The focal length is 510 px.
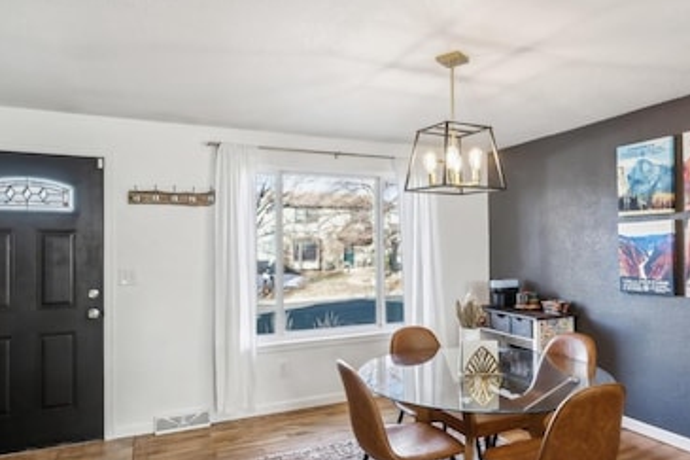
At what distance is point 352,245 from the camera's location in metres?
4.80

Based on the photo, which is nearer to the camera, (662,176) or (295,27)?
(295,27)

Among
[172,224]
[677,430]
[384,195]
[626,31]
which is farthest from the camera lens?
[384,195]

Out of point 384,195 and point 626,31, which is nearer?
point 626,31

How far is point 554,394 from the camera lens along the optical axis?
216cm

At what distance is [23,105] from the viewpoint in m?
3.73

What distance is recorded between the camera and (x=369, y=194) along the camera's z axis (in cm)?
488

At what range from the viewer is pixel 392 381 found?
8.19ft

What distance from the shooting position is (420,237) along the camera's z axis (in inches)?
189

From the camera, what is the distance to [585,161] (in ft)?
13.3

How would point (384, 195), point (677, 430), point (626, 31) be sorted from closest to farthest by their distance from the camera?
point (626, 31), point (677, 430), point (384, 195)

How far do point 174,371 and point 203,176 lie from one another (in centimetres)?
156

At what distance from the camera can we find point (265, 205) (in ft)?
14.7

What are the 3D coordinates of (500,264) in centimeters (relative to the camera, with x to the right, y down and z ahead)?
(161, 36, 506)

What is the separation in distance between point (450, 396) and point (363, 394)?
41cm

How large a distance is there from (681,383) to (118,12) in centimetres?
394

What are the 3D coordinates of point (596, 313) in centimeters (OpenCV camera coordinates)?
(205, 68, 391)

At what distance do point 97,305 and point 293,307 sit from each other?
154cm

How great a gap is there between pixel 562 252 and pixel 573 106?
1.30 metres

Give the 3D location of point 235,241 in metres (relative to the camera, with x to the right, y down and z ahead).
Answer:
(-0.86, 0.10, 4.17)

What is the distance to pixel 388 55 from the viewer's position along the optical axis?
2.70 metres

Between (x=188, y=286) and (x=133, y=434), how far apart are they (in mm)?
1167

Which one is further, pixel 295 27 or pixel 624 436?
pixel 624 436
